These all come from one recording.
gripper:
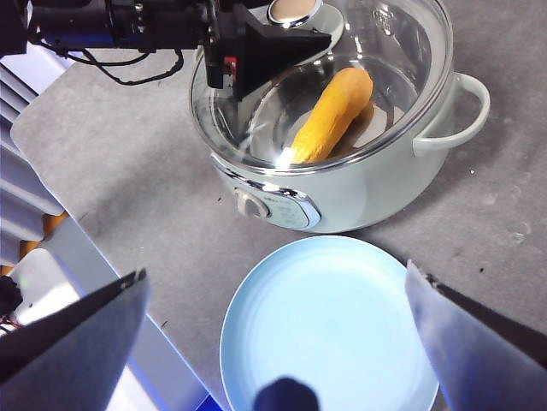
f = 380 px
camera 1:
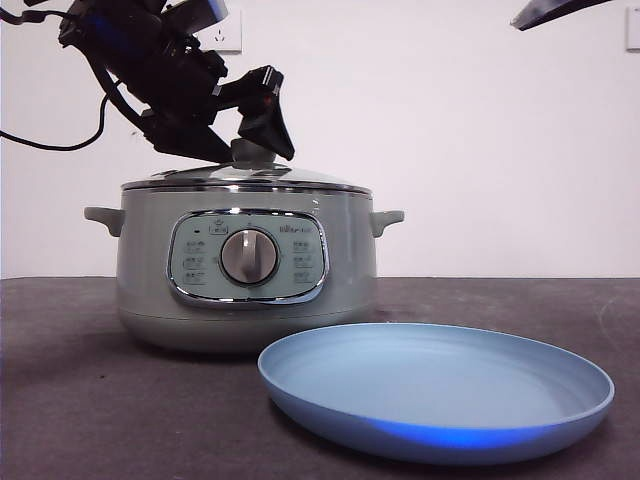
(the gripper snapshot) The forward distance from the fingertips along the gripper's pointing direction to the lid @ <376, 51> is 33.3cm.
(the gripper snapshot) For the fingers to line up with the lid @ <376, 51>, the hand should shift 10.5cm right.
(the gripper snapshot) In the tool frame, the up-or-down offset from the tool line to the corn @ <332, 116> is 1.6cm up.
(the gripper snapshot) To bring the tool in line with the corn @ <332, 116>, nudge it right.
